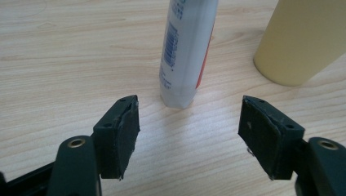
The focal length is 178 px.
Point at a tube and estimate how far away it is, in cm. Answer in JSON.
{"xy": [187, 52], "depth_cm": 12.4}
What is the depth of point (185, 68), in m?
0.13
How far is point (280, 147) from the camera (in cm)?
7.0
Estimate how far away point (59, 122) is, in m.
0.16
